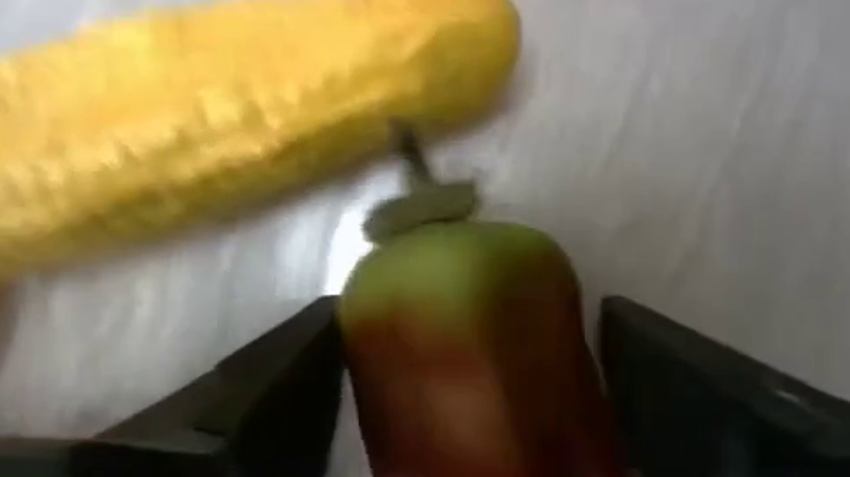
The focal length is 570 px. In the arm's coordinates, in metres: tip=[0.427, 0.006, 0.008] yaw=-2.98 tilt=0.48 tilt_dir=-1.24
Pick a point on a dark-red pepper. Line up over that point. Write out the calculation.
Dark-red pepper: at (460, 380)
Spot straight below the gripper: (473, 326)
Gap right in the picture ~ -0.001 m
Gap up in the picture ~ -0.007 m
Picture right, in the arm's axes = (cos(yaw), sin(yaw)) = (cos(-2.98), sin(-2.98)) = (-0.987, -0.161)
Picture up, in the arm's axes = (-sin(yaw), cos(yaw)) = (0.161, -0.987)
Move = gap right * picture right + gap up * picture up = -0.001 * (-0.987, -0.161) + (-0.007) * (0.161, -0.987) = (0.000, 0.007) m
New position = tip + move = (0.427, 0.006) + (0.000, 0.007) = (0.427, 0.013) m
Distance to move = sqrt(0.000**2 + 0.007**2) = 0.007 m
Lined up before the move (within 0.02 m)? 0.007 < 0.02, so yes
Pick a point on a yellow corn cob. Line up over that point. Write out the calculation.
Yellow corn cob: at (188, 115)
Spot straight below the gripper: (473, 326)
Gap right in the picture ~ -0.045 m
Gap up in the picture ~ 0.035 m
Picture right, in the arm's axes = (cos(yaw), sin(yaw)) = (cos(-2.98), sin(-2.98)) = (-0.987, -0.161)
Picture up, in the arm's axes = (-sin(yaw), cos(yaw)) = (0.161, -0.987)
Move = gap right * picture right + gap up * picture up = -0.045 * (-0.987, -0.161) + 0.035 * (0.161, -0.987) = (0.050, -0.027) m
New position = tip + move = (0.427, 0.006) + (0.050, -0.027) = (0.477, -0.021) m
Distance to move = sqrt(0.050**2 + (-0.027)**2) = 0.057 m
Lined up before the move (within 0.02 m)? 0.057 >= 0.02, so no
